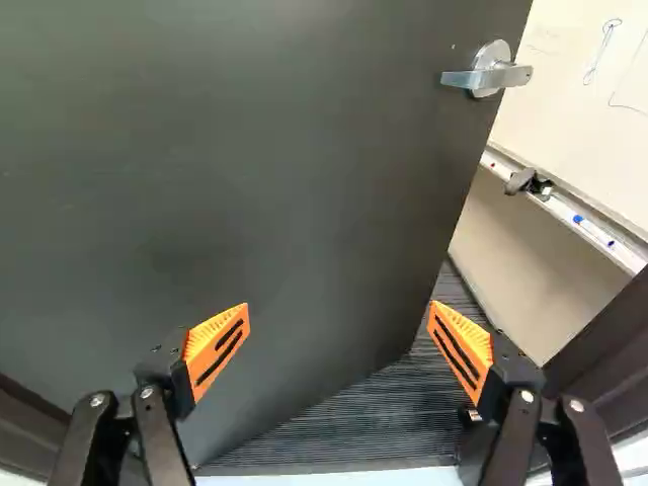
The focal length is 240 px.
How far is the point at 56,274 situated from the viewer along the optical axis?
29.4 cm

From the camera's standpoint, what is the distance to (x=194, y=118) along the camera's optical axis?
0.897ft

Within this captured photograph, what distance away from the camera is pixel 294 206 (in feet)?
1.292

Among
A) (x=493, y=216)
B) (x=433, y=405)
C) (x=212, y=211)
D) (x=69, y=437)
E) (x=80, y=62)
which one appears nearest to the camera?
(x=69, y=437)

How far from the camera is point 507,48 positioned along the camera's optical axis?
0.389 m

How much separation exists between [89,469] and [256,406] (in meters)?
0.761

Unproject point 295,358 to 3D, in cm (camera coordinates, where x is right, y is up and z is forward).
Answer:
(-10.3, -29.1, 66.0)

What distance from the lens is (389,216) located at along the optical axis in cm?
50.9

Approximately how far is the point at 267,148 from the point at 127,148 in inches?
6.13

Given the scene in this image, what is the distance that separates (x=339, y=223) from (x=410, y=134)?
7.78 inches

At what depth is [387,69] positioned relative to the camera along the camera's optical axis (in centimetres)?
33.6

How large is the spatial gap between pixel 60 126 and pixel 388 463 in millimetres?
1082

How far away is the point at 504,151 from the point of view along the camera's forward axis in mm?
928

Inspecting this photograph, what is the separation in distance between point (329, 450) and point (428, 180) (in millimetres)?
900

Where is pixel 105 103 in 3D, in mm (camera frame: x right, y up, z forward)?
(-227, 149, 233)

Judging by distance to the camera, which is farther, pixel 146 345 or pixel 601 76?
pixel 601 76

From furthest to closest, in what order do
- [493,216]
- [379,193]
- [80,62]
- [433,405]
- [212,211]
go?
[493,216] → [433,405] → [379,193] → [212,211] → [80,62]

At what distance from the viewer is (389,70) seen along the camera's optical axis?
0.338m

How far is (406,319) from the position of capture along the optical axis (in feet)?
2.785

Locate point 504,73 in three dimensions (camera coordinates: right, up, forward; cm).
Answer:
(25.7, 26.8, 35.1)

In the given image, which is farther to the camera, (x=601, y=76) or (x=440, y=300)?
(x=440, y=300)

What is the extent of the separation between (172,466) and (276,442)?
960 millimetres

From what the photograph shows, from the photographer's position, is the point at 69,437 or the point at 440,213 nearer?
the point at 69,437
